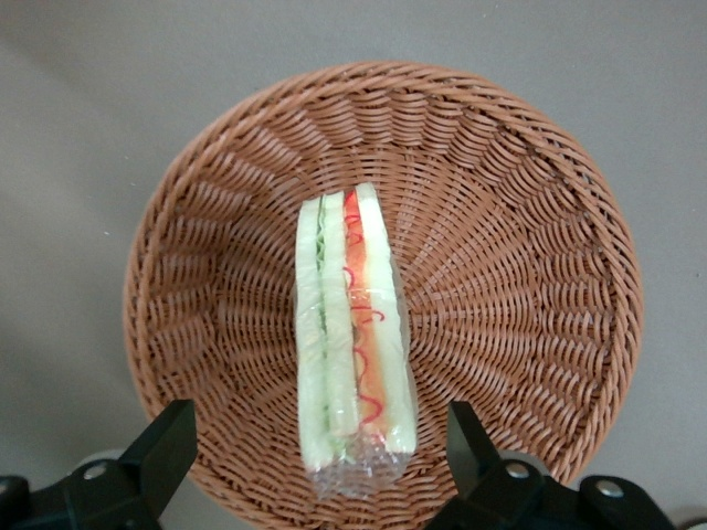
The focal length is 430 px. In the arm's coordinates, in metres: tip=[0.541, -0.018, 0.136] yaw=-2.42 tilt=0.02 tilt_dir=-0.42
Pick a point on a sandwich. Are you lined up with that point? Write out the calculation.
Sandwich: at (350, 341)
Going straight down, the gripper lands at: (327, 389)
Error right in the image ≈ 0.010 m
Error up in the image ≈ 0.017 m
Image right, in the arm's axes = (cos(yaw), sin(yaw)) = (cos(-2.42), sin(-2.42)) = (-0.751, -0.661)
Image up, in the arm's axes = (-sin(yaw), cos(yaw)) = (0.661, -0.751)
Move = error right × image right + error up × image up = 0.010 × (-0.751, -0.661) + 0.017 × (0.661, -0.751) = (0.004, -0.019) m
Target = tip + move = (0.541, -0.018) + (0.004, -0.019) = (0.545, -0.037) m
Distance to move = √(0.004² + (-0.019)²) = 0.019 m
Lined up (within 0.02 m)? 0.019 < 0.02, so yes
